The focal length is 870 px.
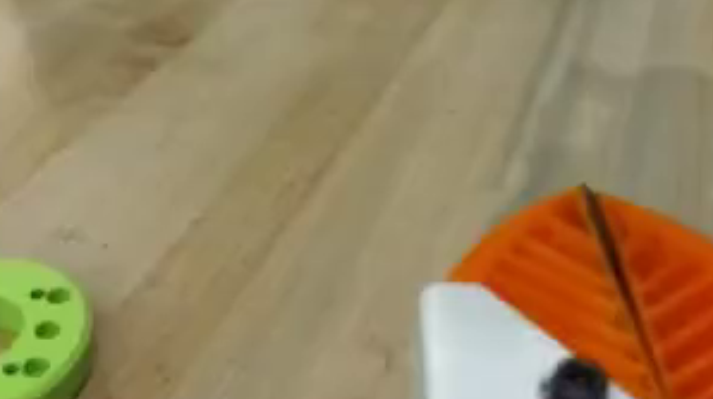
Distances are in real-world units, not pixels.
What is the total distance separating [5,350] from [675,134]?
0.392 meters

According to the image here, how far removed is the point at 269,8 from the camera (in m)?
0.624

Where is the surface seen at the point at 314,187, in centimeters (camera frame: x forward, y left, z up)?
(46.4, 2.2, 0.6)

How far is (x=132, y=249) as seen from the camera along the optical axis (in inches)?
16.43

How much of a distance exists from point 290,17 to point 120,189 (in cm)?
21.6

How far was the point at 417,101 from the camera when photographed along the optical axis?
538mm

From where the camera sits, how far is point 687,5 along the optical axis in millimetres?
677

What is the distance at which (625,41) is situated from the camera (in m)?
0.622

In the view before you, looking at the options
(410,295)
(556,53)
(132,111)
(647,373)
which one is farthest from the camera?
(556,53)

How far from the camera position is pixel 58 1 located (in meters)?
0.614

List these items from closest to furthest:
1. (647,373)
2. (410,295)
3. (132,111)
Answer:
(647,373) → (410,295) → (132,111)

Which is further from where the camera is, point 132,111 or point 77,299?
point 132,111

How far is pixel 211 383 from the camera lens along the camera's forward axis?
1.176 feet

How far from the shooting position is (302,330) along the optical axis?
0.384 m

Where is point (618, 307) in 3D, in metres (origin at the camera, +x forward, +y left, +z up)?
(0.131, -0.040, -0.016)

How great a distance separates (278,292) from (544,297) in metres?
0.278

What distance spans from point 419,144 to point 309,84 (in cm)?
8.9

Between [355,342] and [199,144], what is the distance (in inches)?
6.57

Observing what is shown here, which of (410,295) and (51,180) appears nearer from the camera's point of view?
(410,295)

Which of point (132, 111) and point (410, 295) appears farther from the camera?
point (132, 111)

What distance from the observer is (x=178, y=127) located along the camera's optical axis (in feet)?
1.643

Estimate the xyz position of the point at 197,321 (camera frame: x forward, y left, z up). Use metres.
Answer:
(0.384, 0.069, -0.053)

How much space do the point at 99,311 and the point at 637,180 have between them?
0.297 metres
